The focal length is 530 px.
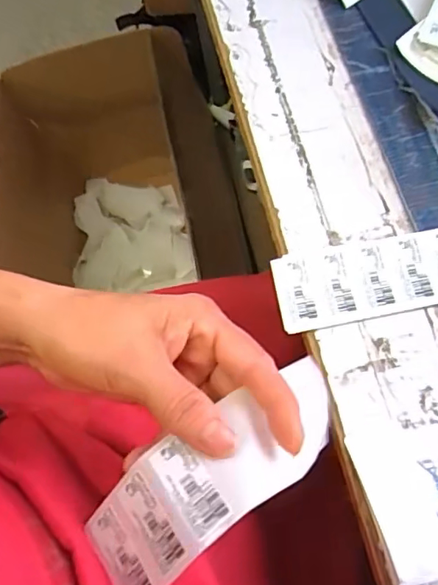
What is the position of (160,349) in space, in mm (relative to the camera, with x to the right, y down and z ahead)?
(-26, 26, 252)

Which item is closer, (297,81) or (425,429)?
(425,429)

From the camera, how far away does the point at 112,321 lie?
255mm

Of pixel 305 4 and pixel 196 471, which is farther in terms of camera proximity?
pixel 305 4

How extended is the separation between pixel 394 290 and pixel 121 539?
214mm

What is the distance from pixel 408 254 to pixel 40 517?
10.32 inches

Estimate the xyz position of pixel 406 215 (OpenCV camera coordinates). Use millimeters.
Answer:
(132, -54, 365)

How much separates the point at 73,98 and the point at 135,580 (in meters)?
0.937

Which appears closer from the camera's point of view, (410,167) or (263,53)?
(410,167)

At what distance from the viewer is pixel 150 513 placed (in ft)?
0.815

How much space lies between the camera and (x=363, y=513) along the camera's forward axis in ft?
0.984

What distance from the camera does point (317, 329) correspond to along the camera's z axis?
33.9cm

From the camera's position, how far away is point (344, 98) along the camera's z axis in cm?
40.8

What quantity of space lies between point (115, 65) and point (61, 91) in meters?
0.120

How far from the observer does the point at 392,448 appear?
1.006ft

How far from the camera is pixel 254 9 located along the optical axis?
1.488ft

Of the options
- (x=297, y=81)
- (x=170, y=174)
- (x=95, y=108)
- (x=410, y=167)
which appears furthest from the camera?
(x=170, y=174)

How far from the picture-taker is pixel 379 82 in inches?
16.03

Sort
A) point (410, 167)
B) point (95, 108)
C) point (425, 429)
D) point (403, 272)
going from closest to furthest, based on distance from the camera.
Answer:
point (425, 429)
point (403, 272)
point (410, 167)
point (95, 108)

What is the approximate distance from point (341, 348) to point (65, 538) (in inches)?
7.29

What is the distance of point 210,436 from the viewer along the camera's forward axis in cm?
24.3

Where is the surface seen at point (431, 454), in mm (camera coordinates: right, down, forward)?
(125, 95, 306)

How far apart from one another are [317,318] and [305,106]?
0.177m
